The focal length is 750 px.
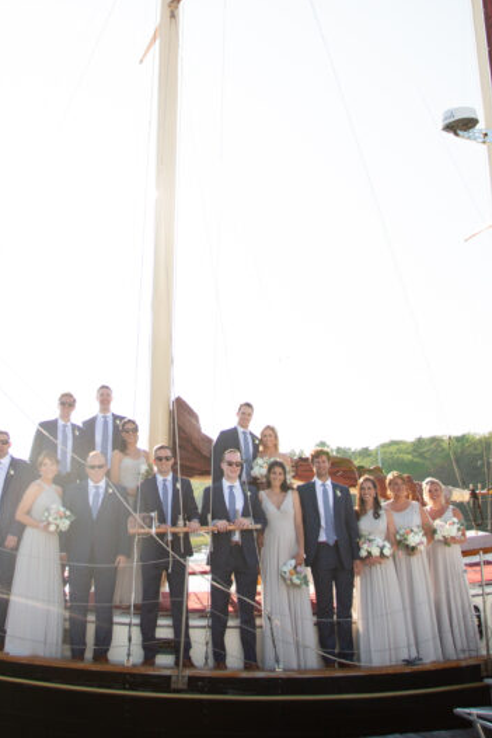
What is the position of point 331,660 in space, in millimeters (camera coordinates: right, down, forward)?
(738, 2567, 7186)

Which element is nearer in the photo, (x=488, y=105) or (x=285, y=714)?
(x=285, y=714)

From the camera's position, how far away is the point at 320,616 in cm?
717

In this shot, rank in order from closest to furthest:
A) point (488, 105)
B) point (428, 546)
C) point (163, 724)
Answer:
point (163, 724)
point (428, 546)
point (488, 105)

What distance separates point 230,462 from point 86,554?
1498 millimetres

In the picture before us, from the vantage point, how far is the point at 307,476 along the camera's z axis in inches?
349

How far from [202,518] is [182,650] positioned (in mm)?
1235

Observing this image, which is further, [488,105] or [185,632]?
[488,105]

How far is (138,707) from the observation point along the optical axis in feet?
20.7

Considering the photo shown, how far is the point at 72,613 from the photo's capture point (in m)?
6.74

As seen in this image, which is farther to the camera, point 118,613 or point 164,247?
point 164,247

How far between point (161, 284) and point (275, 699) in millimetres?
4535

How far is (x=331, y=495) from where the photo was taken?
726 cm

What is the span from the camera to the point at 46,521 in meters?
6.42

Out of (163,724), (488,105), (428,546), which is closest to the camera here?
(163,724)

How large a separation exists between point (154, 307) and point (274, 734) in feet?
14.7

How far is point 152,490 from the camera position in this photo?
22.8ft

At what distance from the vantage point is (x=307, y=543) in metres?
7.26

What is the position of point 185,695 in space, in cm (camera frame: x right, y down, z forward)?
(-51, 258, 637)

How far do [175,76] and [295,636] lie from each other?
6.79m

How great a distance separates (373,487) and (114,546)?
2484mm

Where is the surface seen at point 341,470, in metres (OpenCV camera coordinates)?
(1.17, 1.23, 9.78)

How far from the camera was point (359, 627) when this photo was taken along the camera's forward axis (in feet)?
24.0
